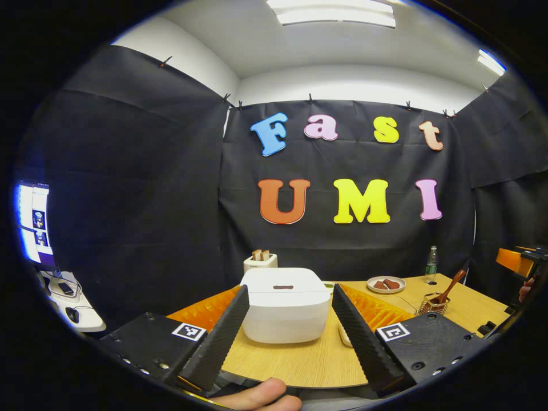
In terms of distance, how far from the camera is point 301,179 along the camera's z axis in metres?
1.072

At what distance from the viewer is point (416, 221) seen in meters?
0.834

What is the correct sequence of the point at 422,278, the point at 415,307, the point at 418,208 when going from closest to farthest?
the point at 415,307, the point at 422,278, the point at 418,208

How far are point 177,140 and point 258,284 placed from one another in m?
0.919

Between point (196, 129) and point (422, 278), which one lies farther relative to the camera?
point (196, 129)

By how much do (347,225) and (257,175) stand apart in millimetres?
650

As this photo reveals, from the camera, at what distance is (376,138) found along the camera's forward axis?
968mm

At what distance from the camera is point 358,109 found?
1.003 metres

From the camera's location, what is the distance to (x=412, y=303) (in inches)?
17.61

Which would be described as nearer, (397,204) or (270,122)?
(397,204)

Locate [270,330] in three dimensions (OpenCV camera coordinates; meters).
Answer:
(-0.021, 0.320, 0.322)

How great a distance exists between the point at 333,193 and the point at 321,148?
0.337 metres

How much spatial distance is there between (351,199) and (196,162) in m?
0.948

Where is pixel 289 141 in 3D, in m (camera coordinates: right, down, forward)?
(0.088, -0.473, 1.110)

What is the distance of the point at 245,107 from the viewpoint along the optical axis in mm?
1196

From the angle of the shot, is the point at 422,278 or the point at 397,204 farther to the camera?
the point at 397,204

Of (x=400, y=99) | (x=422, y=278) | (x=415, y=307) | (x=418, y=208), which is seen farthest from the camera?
(x=400, y=99)

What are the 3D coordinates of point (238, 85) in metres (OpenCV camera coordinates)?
(-0.492, -1.616, 1.707)

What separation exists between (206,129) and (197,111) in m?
0.161

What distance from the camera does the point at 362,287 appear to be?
71.3cm

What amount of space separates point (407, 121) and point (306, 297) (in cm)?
138.7

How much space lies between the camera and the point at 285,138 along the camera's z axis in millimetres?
1116

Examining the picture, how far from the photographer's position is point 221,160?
1146 mm
